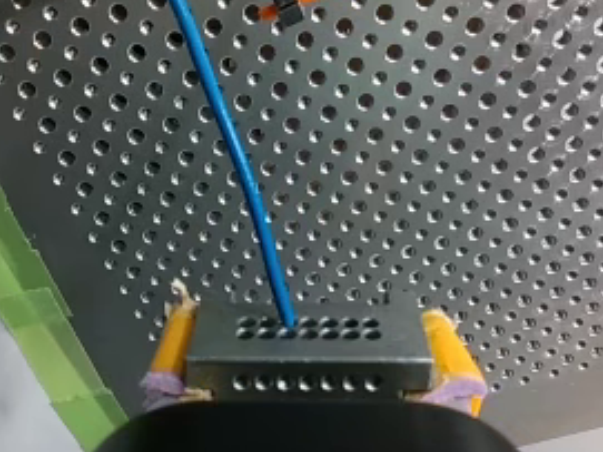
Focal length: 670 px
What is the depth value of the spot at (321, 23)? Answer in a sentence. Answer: Looking through the camera, the spot at (321, 23) is about 0.325 metres away.
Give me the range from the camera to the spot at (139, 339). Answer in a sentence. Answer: The estimated depth of the spot at (139, 339) from the camera is 0.430 metres.
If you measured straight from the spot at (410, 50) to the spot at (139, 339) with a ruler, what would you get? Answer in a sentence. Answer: The real-world distance between the spot at (410, 50) and the spot at (139, 339) is approximately 0.245 metres.
